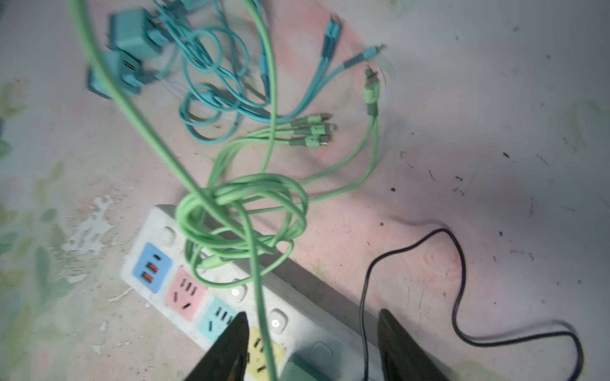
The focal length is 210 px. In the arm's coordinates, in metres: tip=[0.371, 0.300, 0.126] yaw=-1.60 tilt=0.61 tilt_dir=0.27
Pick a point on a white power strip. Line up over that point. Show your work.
White power strip: at (308, 332)
Where the gripper would land: (331, 271)
Error right in the picture: about -0.016 m
Error up in the picture: about -0.039 m
Picture right, in the arm's axes = (cos(yaw), sin(yaw)) = (cos(-1.60), sin(-1.60)) = (-0.029, -1.000)
Picture up, in the arm's axes = (-sin(yaw), cos(yaw)) = (1.000, -0.029)
Move = error right * picture right + error up * picture up = -0.016 * (-0.029, -1.000) + (-0.039) * (1.000, -0.029) = (-0.039, 0.017) m
Target = tip + move = (0.371, 0.300) + (-0.039, 0.017) = (0.332, 0.317) m
Distance to move = sqrt((-0.039)^2 + 0.017^2) = 0.043 m
Lined up before moving (within 0.02 m)? 0.043 >= 0.02, so no
